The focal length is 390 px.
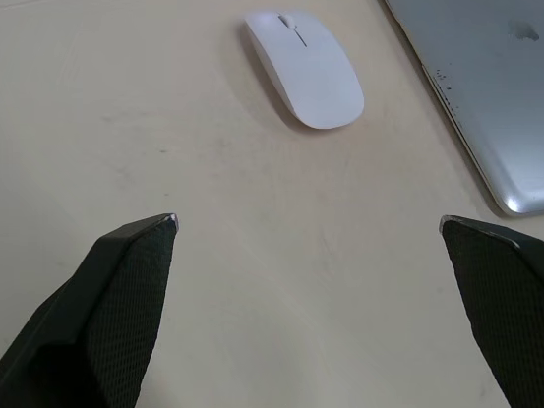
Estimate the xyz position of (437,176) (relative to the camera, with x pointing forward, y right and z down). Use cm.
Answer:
(25.1, 10.7, -1.8)

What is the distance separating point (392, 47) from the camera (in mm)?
307

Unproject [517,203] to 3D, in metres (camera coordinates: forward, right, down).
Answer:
(0.244, 0.156, -0.001)

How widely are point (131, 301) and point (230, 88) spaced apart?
0.207 m

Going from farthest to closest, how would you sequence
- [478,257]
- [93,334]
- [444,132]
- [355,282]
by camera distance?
[444,132], [355,282], [478,257], [93,334]

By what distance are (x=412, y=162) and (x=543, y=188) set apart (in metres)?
0.086

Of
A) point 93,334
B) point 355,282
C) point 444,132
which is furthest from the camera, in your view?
point 444,132

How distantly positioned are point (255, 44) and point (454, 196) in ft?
0.532

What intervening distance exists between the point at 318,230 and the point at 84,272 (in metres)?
0.157

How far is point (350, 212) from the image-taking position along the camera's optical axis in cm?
22.2

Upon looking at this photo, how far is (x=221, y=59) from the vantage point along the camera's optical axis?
268 mm

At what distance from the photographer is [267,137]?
9.51 inches

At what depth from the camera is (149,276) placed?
0.082m

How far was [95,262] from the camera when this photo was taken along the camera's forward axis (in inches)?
2.69

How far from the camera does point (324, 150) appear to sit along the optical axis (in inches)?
9.62

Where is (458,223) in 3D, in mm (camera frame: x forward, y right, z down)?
(92, 45, 5)

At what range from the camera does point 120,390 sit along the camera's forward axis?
0.221 ft

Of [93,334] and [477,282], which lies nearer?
[93,334]

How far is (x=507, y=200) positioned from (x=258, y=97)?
0.568ft

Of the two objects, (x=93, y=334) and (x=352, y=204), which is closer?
(x=93, y=334)

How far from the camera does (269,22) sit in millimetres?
257

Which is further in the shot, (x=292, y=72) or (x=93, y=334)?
(x=292, y=72)

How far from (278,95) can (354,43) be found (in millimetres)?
91
